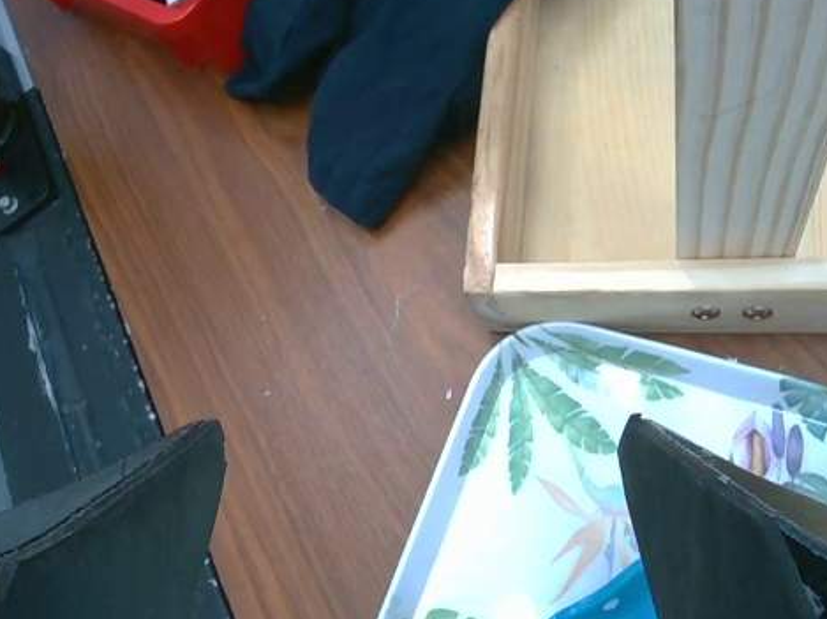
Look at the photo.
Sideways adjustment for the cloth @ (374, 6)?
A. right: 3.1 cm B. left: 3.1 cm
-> B
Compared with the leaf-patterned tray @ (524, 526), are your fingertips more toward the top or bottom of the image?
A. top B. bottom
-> A
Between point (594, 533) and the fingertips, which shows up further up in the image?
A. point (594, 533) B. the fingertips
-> B
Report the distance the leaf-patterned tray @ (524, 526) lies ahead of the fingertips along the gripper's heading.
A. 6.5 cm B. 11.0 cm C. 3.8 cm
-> A
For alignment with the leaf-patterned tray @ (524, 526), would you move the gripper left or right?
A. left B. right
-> B
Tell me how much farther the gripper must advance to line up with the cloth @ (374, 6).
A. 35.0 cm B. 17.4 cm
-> A
